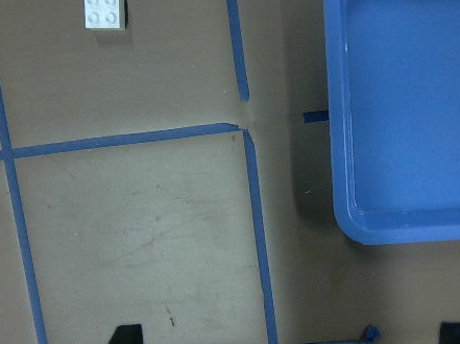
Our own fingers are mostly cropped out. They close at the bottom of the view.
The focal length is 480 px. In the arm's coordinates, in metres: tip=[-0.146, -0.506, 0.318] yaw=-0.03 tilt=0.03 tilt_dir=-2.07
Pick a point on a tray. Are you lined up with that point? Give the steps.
Tray: at (456, 44)
Going straight down, the gripper lands at: (272, 170)
Error right in the image ≈ 0.177 m
Error up in the image ≈ 0.121 m
Image right, in the arm's axes = (cos(yaw), sin(yaw)) = (cos(-0.03), sin(-0.03)) = (1.000, -0.030)
Image up, in the arm's axes = (-sin(yaw), cos(yaw)) = (0.030, 1.000)
Move = error right × image right + error up × image up = 0.177 × (1.000, -0.030) + 0.121 × (0.030, 1.000) = (0.181, 0.116) m
Goal = tip + move = (-0.146, -0.506) + (0.181, 0.116) = (0.035, -0.390) m
Length of the move = √(0.181² + 0.116²) = 0.215 m
Lined up (within 0.02 m)? 0.215 ≥ 0.02, so no
